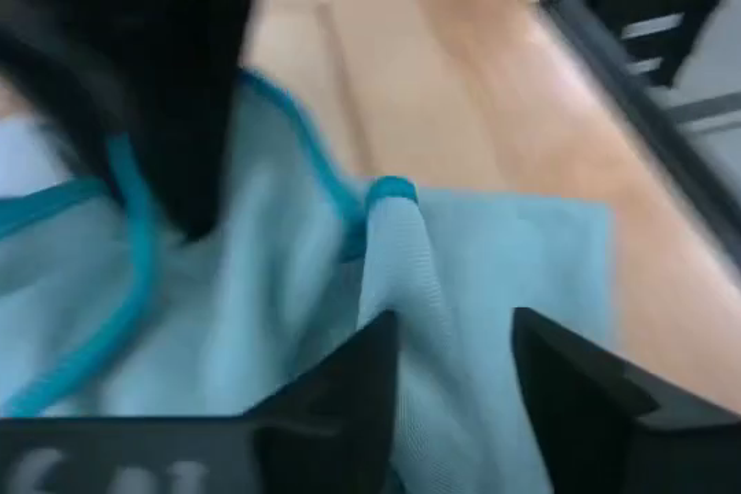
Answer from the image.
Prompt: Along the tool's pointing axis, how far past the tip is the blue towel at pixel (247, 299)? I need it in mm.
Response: about 21 millimeters

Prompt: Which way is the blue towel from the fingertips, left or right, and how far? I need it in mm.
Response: left: 59 millimeters

